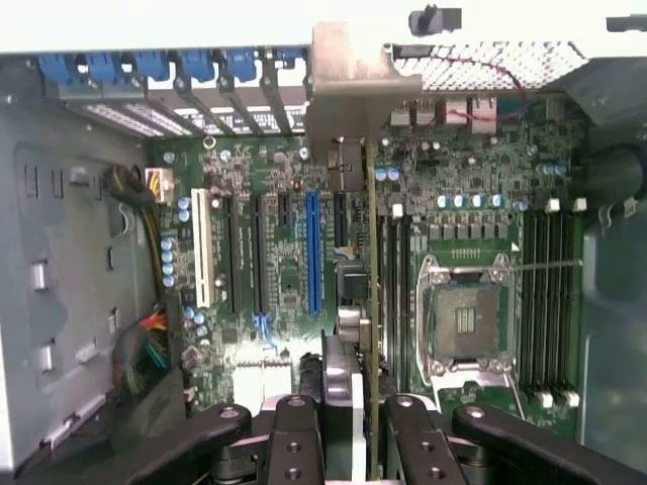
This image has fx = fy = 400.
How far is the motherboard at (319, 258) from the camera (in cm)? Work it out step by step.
Actual size: about 31.6 cm
Endpoints: (162, 253), (578, 268)
Size in pixels = sqrt((578 - 162)^2 + (268 - 253)^2) = 416 px
Distance = focal length * actual size / size in pixels = 400 * 31.6 / 416 = 30.4 cm
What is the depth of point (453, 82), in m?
0.241
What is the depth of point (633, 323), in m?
0.257
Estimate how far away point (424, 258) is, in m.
0.302
